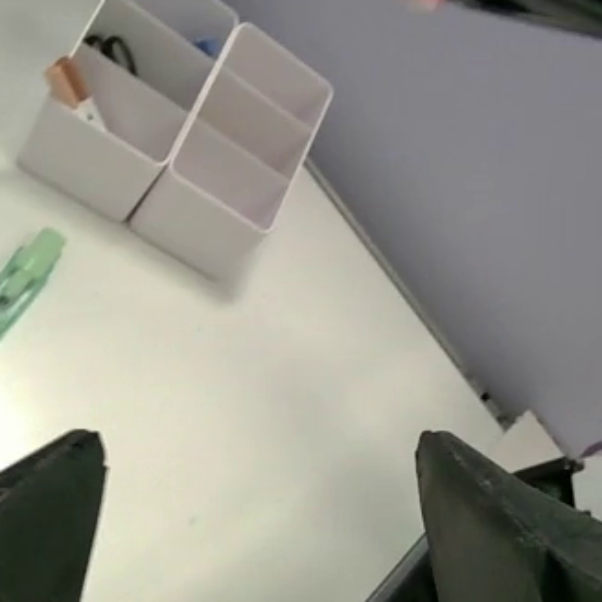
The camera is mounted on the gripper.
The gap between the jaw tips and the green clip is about 374 mm.
